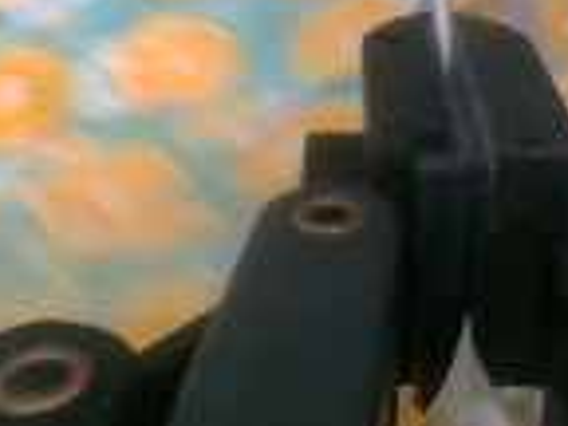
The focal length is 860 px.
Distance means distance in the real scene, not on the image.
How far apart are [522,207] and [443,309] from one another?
0.015m

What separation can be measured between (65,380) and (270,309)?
0.054 feet

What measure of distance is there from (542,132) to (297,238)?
3.1 cm

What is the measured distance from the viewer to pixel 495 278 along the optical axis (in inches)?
3.60

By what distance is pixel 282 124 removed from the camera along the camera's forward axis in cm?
31.6

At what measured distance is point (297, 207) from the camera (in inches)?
3.35

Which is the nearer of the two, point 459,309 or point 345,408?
point 345,408

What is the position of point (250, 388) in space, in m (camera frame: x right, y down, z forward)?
(-0.002, 0.013, 0.063)

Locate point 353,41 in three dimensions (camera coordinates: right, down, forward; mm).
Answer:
(28, -68, 336)

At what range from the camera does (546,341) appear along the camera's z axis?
0.092m

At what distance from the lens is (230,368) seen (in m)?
0.065

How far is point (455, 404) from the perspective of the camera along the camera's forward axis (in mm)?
104

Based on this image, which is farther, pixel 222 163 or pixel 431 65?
pixel 222 163

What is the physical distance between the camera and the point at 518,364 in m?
0.095

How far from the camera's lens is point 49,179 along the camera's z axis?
11.99 inches

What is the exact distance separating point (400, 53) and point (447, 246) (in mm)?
35

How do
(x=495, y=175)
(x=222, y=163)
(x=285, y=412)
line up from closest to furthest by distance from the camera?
(x=285, y=412) < (x=495, y=175) < (x=222, y=163)

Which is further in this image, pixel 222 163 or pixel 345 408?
pixel 222 163

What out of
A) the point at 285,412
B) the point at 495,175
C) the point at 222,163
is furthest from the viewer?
the point at 222,163

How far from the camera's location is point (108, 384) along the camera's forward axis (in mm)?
67

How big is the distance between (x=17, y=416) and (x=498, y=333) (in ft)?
0.170

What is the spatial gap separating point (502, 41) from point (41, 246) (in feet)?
0.681

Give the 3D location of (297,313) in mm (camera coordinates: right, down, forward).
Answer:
(1, 8, 70)
